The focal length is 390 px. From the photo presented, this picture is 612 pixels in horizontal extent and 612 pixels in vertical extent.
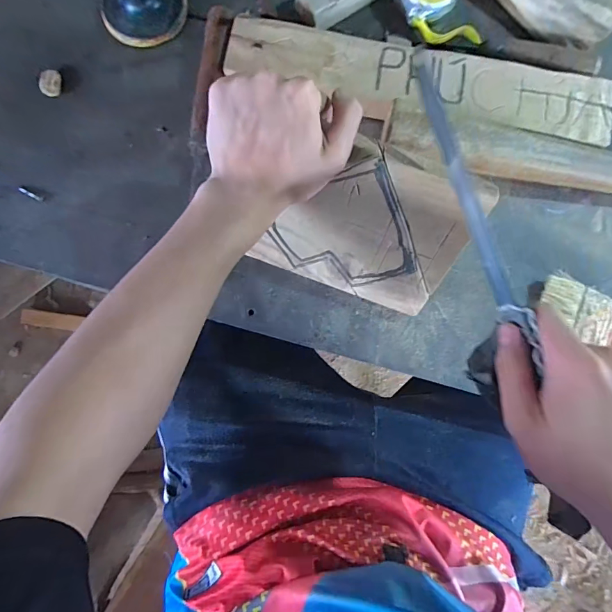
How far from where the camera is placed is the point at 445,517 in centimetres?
40.1

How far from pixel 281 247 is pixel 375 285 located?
0.10 m

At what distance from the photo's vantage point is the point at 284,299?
0.41 m

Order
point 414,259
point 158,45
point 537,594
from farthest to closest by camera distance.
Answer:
1. point 537,594
2. point 158,45
3. point 414,259

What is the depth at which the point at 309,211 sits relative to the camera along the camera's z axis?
0.34 meters

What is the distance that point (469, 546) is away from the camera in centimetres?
37.6

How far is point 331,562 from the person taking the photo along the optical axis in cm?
34.8

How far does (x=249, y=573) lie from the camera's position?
0.34m

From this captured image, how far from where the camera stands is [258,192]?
286mm

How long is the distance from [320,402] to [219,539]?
16.8 centimetres

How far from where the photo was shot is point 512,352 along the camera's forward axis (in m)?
0.25

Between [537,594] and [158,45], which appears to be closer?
[158,45]

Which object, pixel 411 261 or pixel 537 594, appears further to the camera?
pixel 537 594

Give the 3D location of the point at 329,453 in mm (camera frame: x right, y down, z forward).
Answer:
(25, 158, 418)

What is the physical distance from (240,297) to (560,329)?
0.910ft

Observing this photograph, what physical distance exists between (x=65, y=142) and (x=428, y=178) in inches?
14.90

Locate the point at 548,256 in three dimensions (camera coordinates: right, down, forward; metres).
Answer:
(0.261, -0.054, 0.420)

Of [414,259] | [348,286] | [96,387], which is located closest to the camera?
[96,387]

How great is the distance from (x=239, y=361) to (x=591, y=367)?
0.33m

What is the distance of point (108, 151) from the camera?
419mm

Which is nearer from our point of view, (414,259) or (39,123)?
(414,259)

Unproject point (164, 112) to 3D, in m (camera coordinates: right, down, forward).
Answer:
(-0.155, -0.213, 0.427)

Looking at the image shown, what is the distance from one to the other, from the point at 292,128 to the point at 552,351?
0.22 meters
